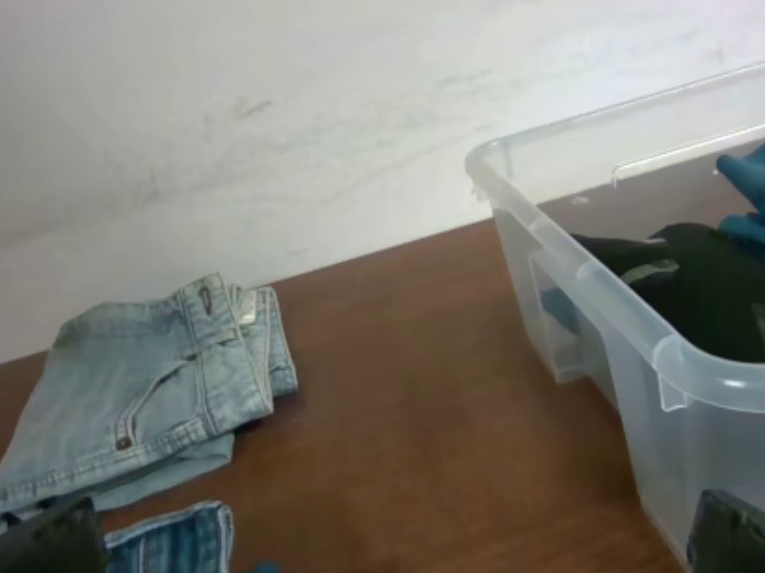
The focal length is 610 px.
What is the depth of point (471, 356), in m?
0.434
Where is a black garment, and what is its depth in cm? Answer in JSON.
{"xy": [711, 291], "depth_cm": 29.7}
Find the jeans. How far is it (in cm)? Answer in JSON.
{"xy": [170, 369], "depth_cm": 47.0}
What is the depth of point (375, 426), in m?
0.393
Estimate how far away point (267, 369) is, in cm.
44.5
